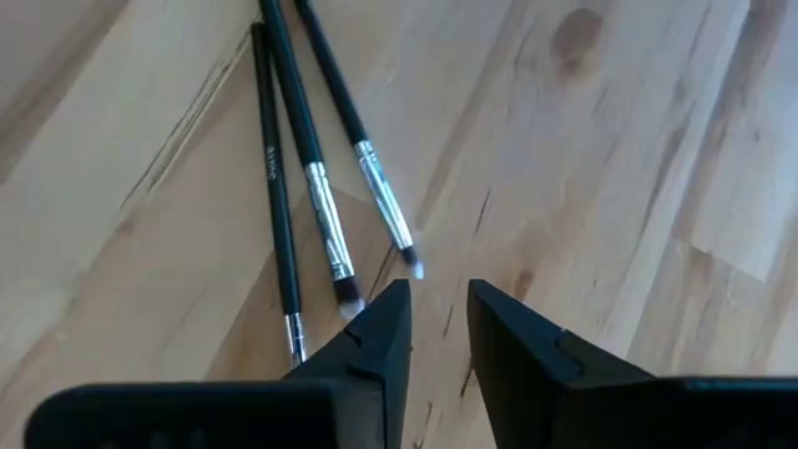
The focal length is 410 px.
Relative to my fingers, the silver ferrule at [322, 200] is on my left.
Along the gripper's pointing direction, the silver ferrule at [322, 200] lies ahead of the fingertips by 4 centimetres.
